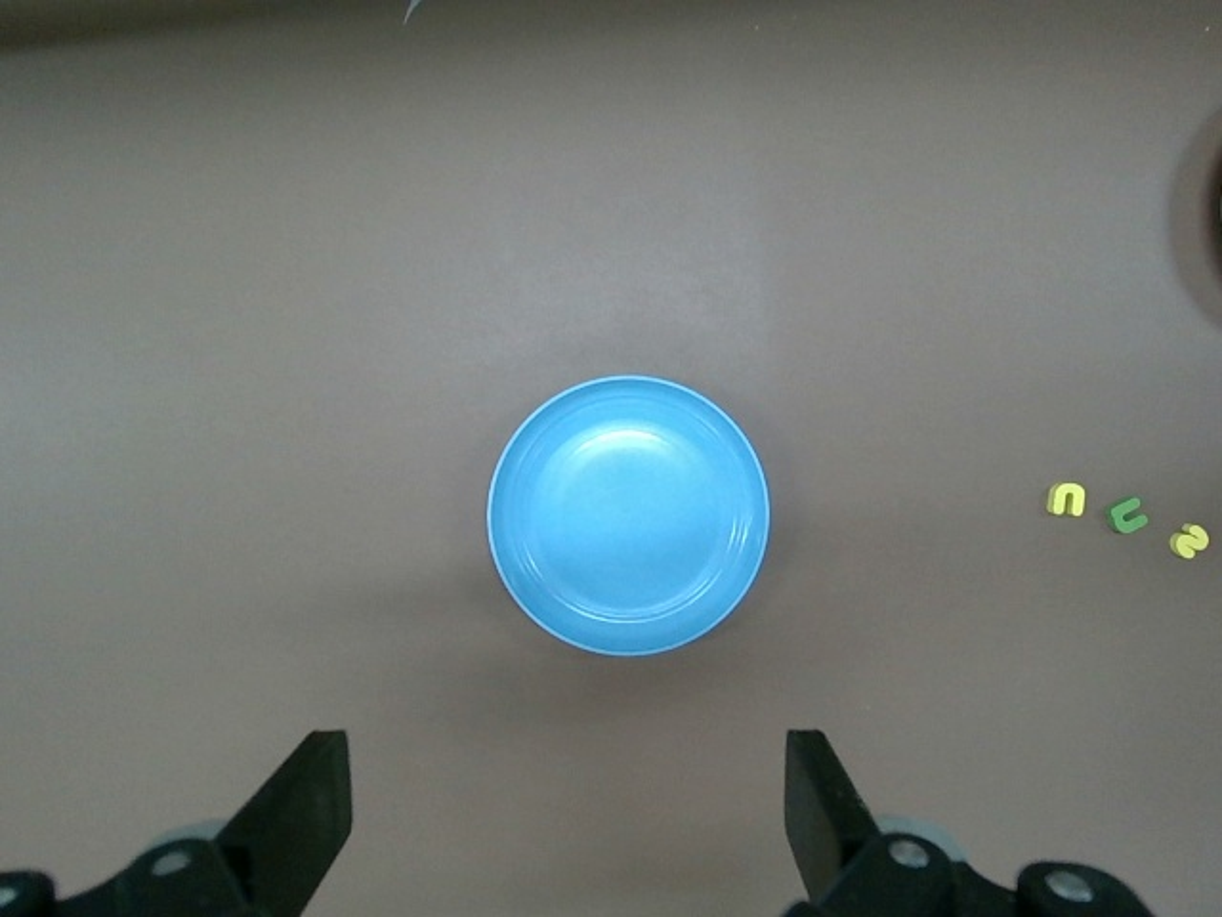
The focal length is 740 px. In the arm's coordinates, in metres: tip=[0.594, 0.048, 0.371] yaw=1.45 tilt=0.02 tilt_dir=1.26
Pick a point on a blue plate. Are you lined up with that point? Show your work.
Blue plate: pixel (631, 491)
Spot straight below the gripper: (595, 506)
Error right in the image ≈ 0.026 m
Error up in the image ≈ 0.010 m
Image right, in the arm's axes = (cos(yaw), sin(yaw)) = (cos(1.45), sin(1.45)) = (0.121, 0.993)
Image up, in the arm's axes = (-sin(yaw), cos(yaw)) = (-0.993, 0.121)
Move = error right × image right + error up × image up = 0.026 × (0.121, 0.993) + 0.010 × (-0.993, 0.121) = (-0.007, 0.027) m
Target = tip + move = (0.594, 0.048) + (-0.007, 0.027) = (0.587, 0.075) m
Distance to move = √((-0.007)² + 0.027²) = 0.028 m
Lined up (within 0.02 m)? 0.028 ≥ 0.02, so no
